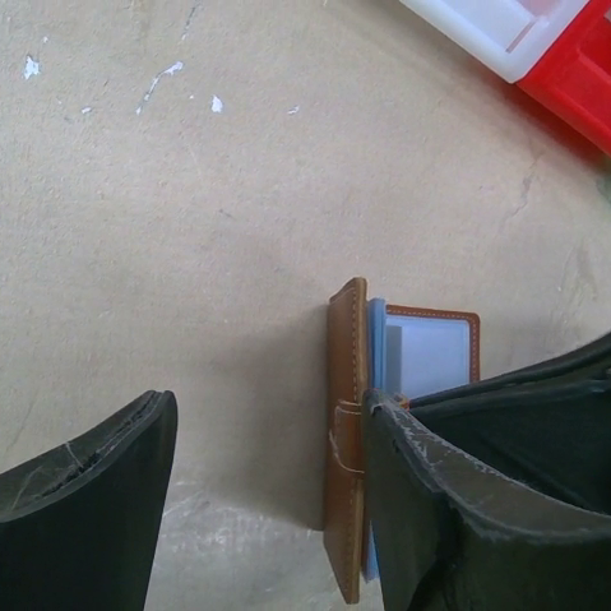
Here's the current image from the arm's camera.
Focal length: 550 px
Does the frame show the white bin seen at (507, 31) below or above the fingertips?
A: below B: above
B
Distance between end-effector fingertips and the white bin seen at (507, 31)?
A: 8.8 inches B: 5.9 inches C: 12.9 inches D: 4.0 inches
A
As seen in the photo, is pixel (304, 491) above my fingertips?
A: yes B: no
B
